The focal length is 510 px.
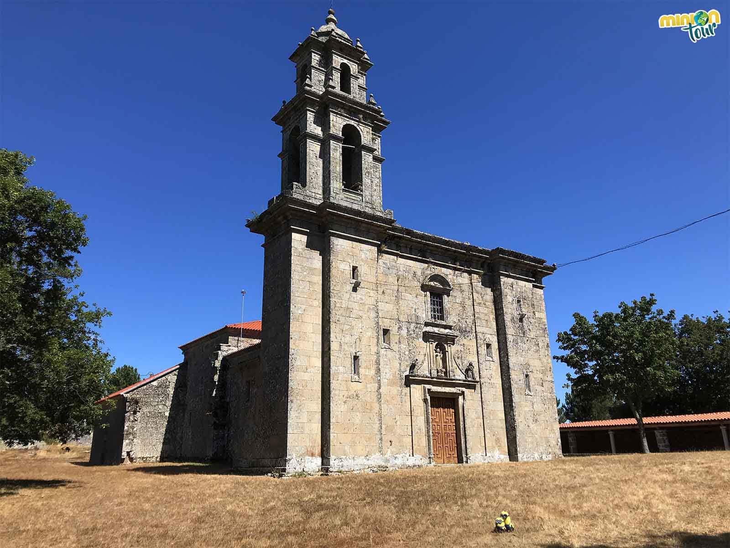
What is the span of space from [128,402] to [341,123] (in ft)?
71.4

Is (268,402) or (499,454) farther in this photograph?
(499,454)

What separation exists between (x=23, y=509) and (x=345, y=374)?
34.6ft

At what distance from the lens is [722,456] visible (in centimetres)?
2034

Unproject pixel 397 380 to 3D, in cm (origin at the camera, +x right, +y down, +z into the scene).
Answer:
(136, 449, 2164)

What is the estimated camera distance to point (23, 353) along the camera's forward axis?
1664 cm

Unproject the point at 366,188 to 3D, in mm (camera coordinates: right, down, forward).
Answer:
(53, -3954, 23656)

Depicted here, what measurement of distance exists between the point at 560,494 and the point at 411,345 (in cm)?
1019

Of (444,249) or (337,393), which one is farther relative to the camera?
(444,249)

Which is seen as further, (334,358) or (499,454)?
(499,454)

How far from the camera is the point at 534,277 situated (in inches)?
1116

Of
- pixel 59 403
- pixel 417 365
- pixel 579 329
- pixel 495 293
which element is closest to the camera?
pixel 59 403

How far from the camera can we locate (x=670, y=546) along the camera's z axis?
349 inches

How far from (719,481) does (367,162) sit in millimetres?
17660

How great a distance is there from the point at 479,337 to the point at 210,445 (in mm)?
17129

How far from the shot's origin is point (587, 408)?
60406 mm

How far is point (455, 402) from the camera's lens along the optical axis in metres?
23.3

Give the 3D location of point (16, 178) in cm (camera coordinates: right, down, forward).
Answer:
(-1176, -323, 1728)

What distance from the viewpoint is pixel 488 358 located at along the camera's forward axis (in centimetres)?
2508

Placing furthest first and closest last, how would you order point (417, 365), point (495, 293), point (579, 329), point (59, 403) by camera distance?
point (579, 329), point (495, 293), point (417, 365), point (59, 403)

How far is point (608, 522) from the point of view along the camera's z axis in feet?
35.0

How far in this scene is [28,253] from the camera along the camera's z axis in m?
17.5

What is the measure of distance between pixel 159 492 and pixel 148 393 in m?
19.5
